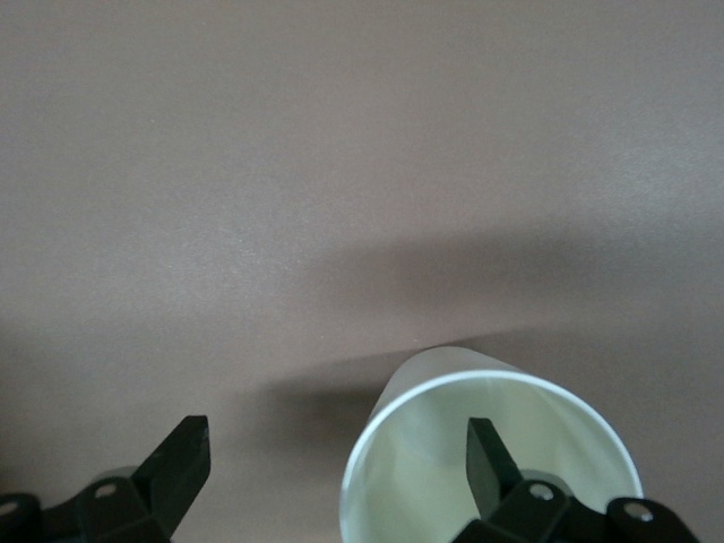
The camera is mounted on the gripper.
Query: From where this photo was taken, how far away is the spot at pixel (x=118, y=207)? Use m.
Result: 0.198
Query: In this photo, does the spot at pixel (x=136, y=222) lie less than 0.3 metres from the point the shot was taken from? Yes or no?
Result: Yes
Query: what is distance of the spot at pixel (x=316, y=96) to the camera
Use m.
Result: 0.192
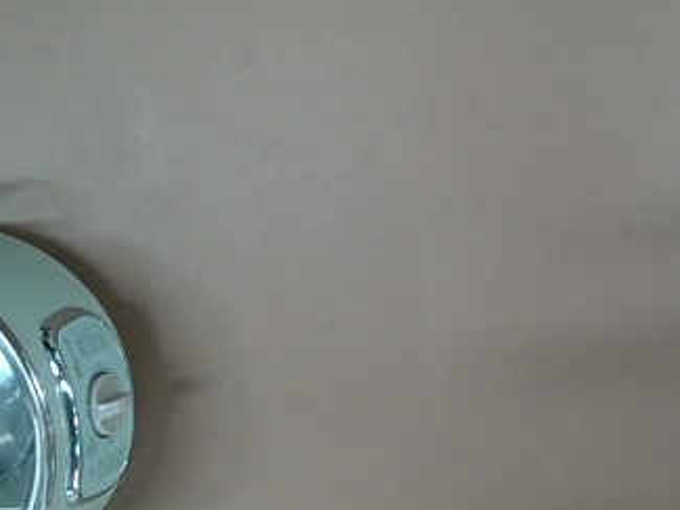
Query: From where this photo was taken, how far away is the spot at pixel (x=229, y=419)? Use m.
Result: 0.607
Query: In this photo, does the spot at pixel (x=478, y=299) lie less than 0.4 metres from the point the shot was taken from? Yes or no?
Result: No
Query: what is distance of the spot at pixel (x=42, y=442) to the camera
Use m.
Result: 0.490
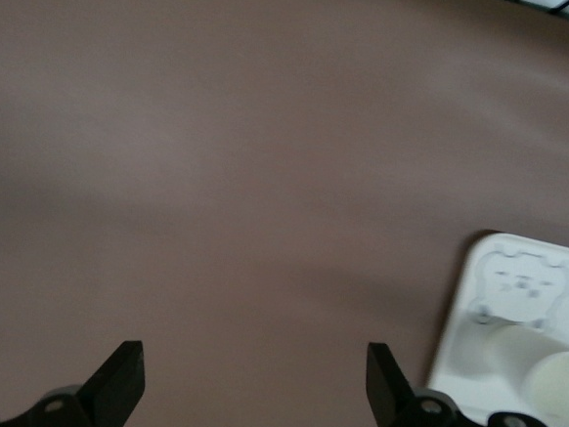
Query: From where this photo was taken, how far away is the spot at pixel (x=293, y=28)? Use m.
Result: 0.381
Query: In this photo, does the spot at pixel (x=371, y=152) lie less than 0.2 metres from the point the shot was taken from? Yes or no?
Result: No
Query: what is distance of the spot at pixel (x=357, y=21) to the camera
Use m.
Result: 0.381
